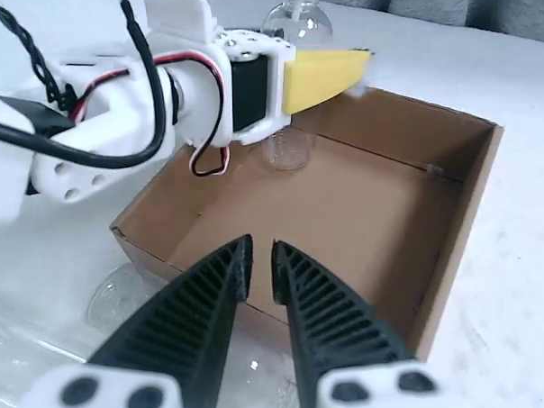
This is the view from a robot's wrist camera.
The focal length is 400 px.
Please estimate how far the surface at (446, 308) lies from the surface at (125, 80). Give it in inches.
About 7.7 in apart.

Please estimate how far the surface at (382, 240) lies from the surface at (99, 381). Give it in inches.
About 8.1 in apart.

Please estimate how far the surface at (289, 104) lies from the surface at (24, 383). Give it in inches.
About 7.7 in apart.

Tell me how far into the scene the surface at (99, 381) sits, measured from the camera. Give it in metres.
The surface at (99, 381) sits about 0.073 m away.

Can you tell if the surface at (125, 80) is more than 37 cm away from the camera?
no

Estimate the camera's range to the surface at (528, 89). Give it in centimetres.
Somewhere near 33.7 cm.

